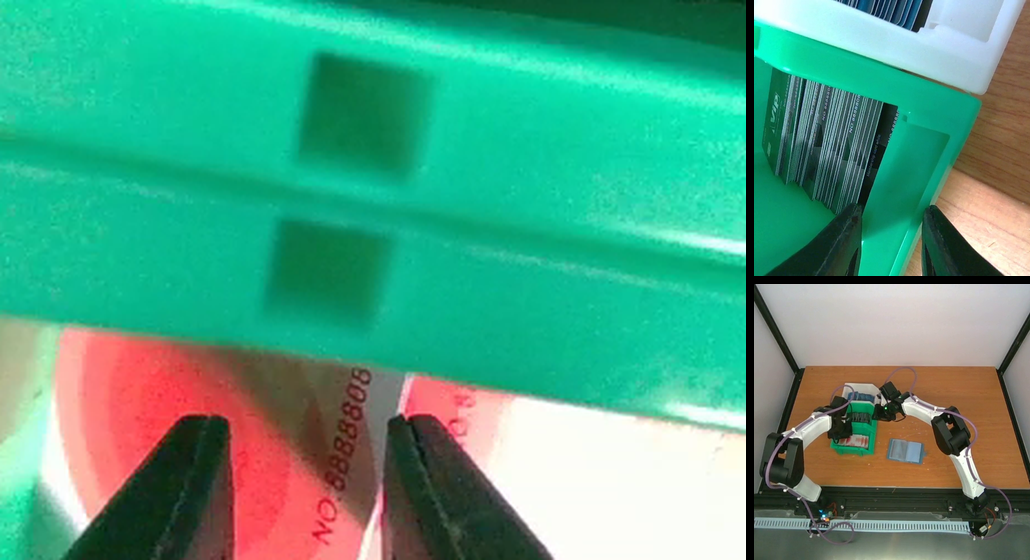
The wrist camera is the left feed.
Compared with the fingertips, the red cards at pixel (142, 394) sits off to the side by 22mm left.
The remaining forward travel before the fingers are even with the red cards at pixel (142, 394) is 21mm.
